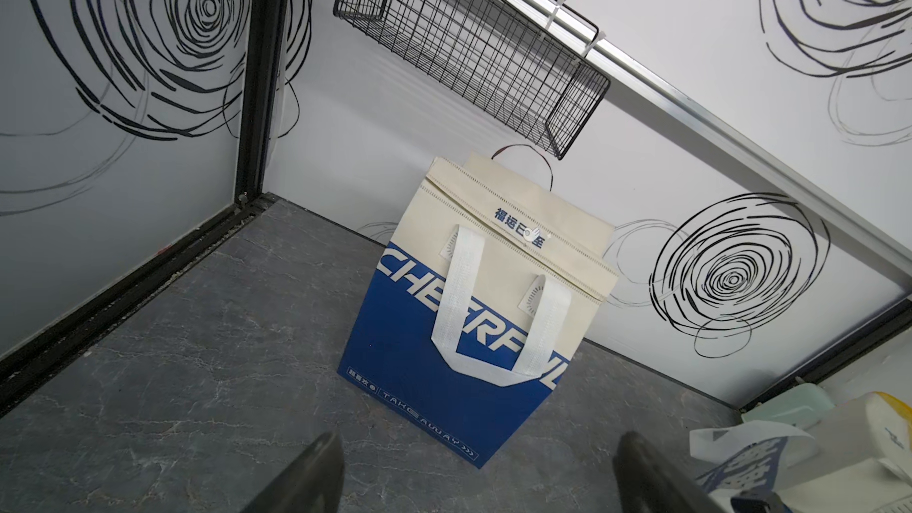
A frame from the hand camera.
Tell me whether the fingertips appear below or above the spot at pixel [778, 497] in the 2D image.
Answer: Above
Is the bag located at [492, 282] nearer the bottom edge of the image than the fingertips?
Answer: No
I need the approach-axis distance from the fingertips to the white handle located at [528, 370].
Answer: 163 mm
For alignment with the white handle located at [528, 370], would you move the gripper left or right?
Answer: Right
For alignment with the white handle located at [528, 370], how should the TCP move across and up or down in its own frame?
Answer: 46 mm right, 134 mm down
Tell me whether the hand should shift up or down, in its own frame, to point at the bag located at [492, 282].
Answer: Down
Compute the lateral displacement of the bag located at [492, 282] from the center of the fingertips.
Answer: 13 mm right
